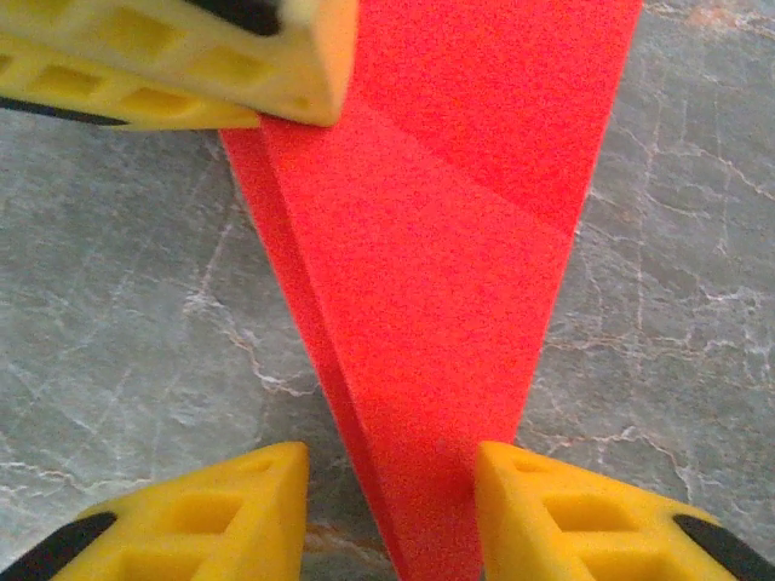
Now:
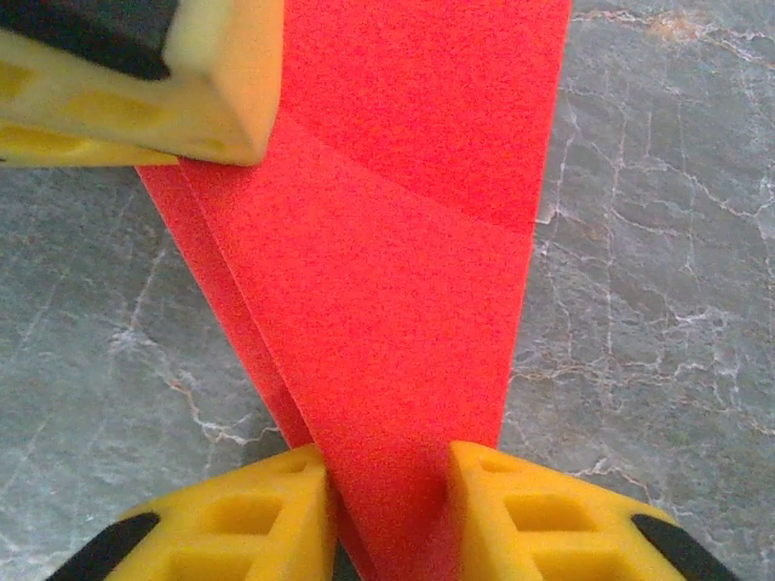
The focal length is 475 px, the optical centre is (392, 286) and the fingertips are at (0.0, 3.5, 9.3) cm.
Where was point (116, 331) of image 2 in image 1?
[190, 293]
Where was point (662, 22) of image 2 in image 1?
[701, 12]
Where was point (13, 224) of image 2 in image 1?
[105, 200]
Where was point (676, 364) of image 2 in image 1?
[706, 341]
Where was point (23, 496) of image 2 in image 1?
[113, 431]
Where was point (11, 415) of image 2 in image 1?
[102, 362]
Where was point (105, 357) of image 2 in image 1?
[180, 316]
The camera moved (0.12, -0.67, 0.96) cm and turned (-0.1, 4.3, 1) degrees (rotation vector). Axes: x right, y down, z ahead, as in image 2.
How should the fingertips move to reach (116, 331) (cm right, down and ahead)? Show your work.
In image 1: (190, 293)
Lens distortion: small
With the camera's turn undone = (190, 293) rotated by (0.1, -4.3, -1) degrees = (147, 296)
Disparity in y = 296 - 331 = -35 px
Pixels from centre = 296 - 286 = 10 px
Depth = (focal length × move down - pixels from centre × move ahead) / disparity = (475 × (-0.67) - 10 × 0.96) / (-35) = (-318.25 - 9.6) / (-35) = -327.85 / (-35) = 9.4 cm
Right of the camera = (x - centre x) × depth / focal length = (116 - 392) × 9.4 / 475 = -5.5 cm
Down from the camera = (y - centre y) × depth / focal length = (331 - 286) × 9.4 / 475 = 0.9 cm
From the fingertips = (right, down, depth) - fingertips = (-5.5, 0.9, 9.4) - (0.0, 3.5, 9.3) = (-5.5, -2.6, 0.1) cm
Between the fingers? no
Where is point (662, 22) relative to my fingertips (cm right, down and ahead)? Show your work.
In image 1: (701, 12)
Lens distortion: small
With the camera's turn undone = (701, 12) rotated by (0.1, -4.3, -1) degrees = (648, 18)
Disparity in x = 648 - 662 = -14 px
Pixels from centre = 648 - 392 = 256 px
Depth = (focal length × move right - pixels from centre × move ahead) / disparity = (475 × 0.12 - 256 × 0.96) / (-14) = (57 - 245.76) / (-14) = -188.76 / (-14) = 13.5 cm
Right of the camera ≈ 7.8 cm
Down from the camera ≈ -7.6 cm
From the fingertips = (right, down, depth) - fingertips = (7.8, -7.6, 13.5) - (0.0, 3.5, 9.3) = (7.8, -11.1, 4.2) cm
Between the fingers? no
